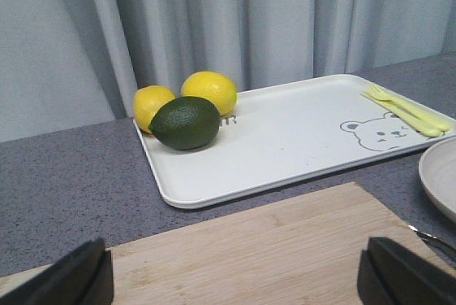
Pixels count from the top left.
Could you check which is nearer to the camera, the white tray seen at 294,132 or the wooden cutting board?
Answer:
the wooden cutting board
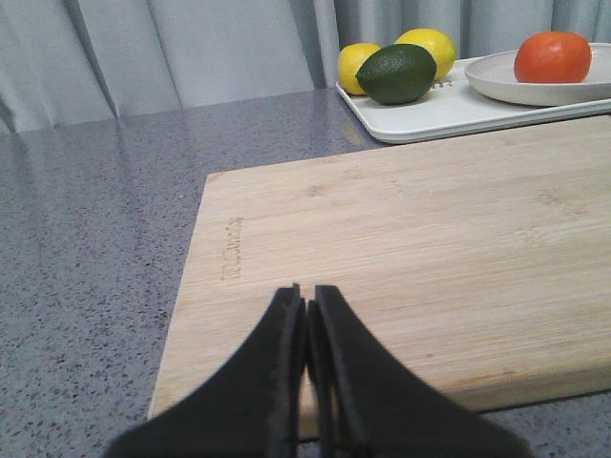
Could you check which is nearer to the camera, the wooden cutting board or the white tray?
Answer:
the wooden cutting board
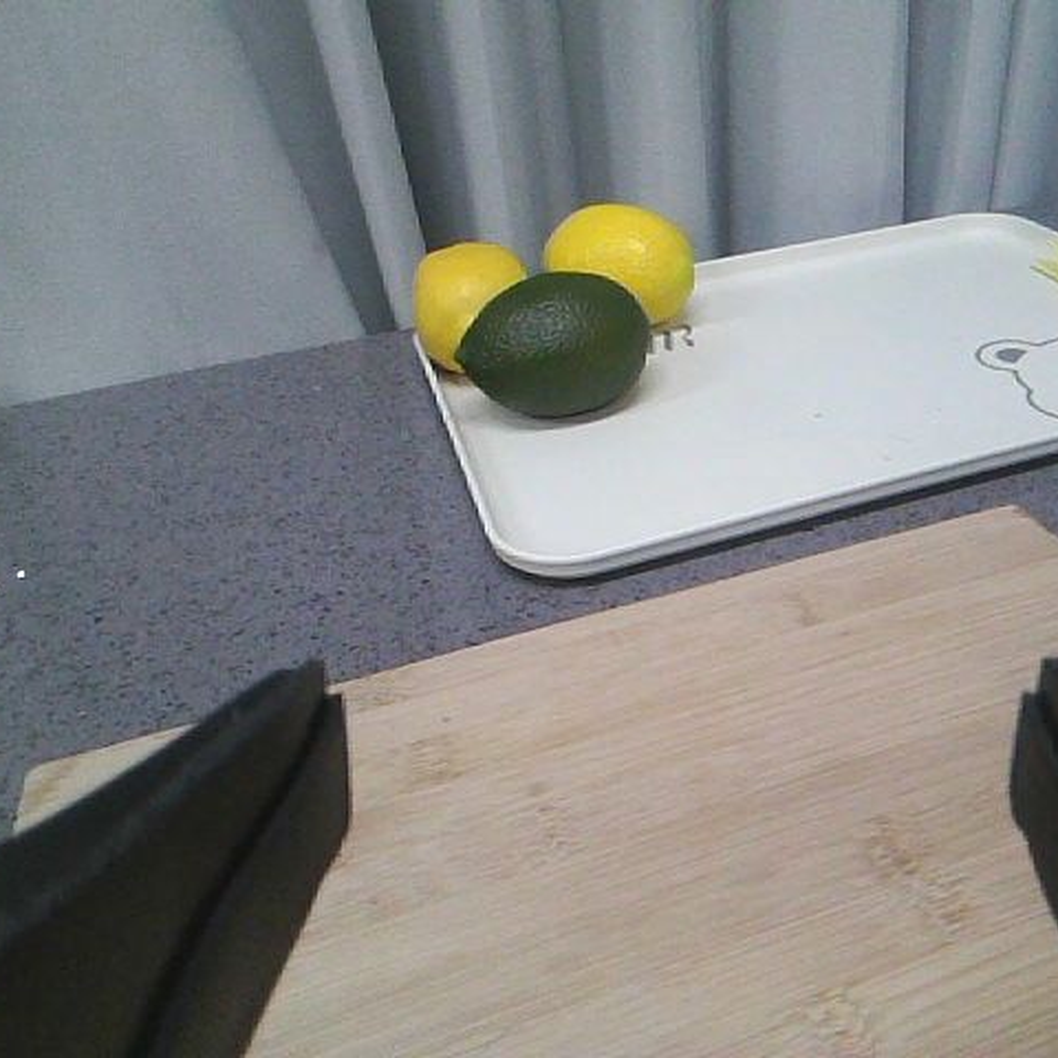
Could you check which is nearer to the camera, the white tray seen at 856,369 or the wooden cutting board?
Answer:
the wooden cutting board
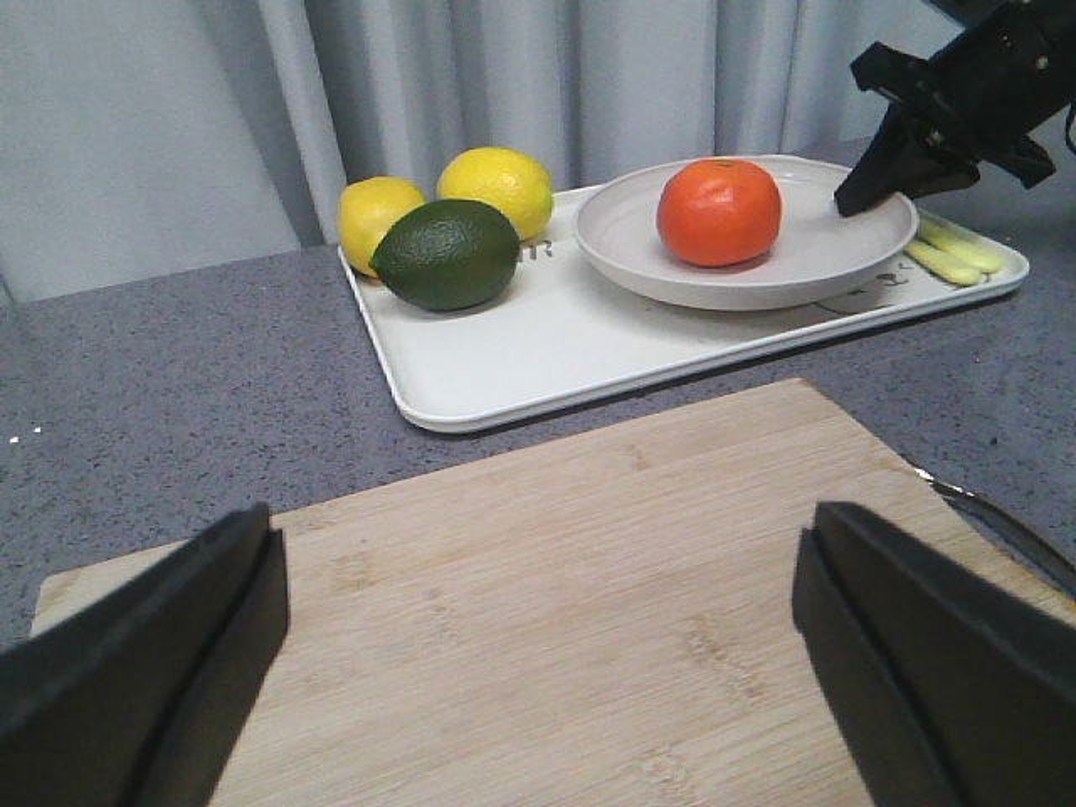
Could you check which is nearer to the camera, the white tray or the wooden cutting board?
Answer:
the wooden cutting board
